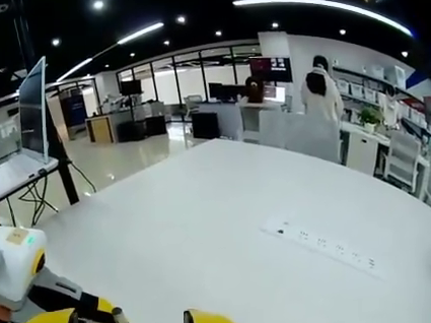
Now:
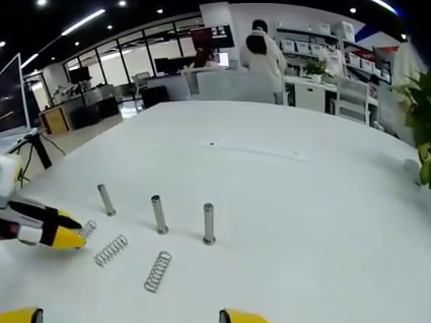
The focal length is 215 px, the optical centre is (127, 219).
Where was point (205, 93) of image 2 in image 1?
[263, 136]
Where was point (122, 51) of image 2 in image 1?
[176, 69]
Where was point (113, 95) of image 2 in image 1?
[162, 114]
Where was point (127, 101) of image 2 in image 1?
[176, 121]
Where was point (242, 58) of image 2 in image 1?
[302, 97]
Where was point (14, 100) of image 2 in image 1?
[36, 118]
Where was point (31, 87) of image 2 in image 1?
[82, 91]
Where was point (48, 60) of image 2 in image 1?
[101, 67]
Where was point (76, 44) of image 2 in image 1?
[131, 55]
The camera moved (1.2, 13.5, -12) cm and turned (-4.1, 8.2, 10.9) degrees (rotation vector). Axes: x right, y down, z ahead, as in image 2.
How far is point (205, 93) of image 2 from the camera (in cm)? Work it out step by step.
Match in image 1: (263, 136)
Lens distortion: too large to triangulate
Depth by eye: about 100.6 cm
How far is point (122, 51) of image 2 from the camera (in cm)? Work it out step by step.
Match in image 1: (176, 69)
Lens distortion: too large to triangulate
Depth by eye: about 455.4 cm
